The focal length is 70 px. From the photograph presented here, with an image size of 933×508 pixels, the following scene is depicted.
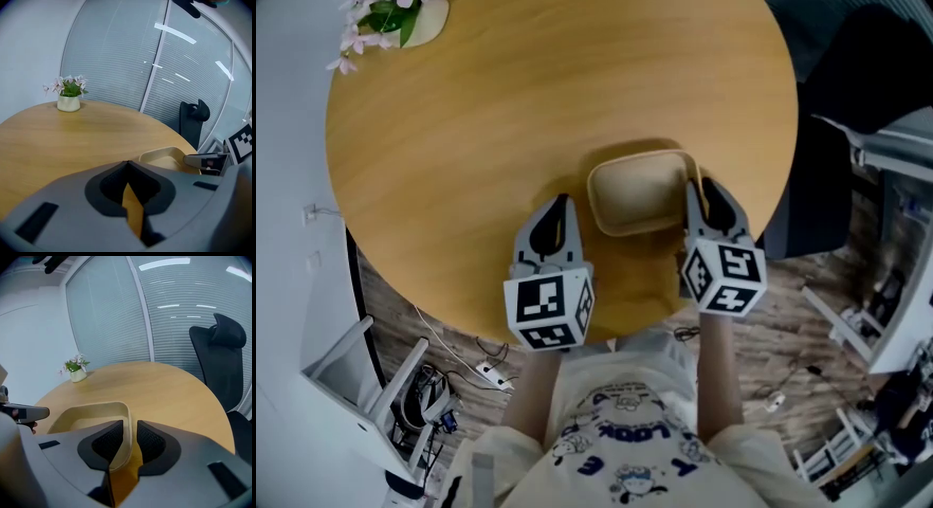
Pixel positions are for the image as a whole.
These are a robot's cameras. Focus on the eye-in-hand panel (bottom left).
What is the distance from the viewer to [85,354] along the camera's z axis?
0.97 metres

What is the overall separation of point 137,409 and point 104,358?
0.80m

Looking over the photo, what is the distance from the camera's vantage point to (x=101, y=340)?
74.0 centimetres

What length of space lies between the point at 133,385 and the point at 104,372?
0.34m

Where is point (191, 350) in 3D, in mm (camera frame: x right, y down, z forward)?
(472, -233, 403)

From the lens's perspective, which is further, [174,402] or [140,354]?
[140,354]

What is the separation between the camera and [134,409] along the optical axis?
164 millimetres

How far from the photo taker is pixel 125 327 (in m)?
0.56

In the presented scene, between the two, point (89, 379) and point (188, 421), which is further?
point (89, 379)

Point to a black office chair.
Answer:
(221, 364)

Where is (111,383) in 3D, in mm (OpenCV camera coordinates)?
(-64, 5, 326)

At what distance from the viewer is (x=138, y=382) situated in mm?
272

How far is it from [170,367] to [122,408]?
0.34 metres

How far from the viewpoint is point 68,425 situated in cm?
14.1

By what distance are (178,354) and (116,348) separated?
0.56 m

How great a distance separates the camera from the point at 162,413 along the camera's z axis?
0.13m

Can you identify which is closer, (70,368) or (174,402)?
(174,402)

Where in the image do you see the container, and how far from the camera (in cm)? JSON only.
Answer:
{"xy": [89, 412], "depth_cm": 15.0}

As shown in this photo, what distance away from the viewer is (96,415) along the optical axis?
15.1 centimetres
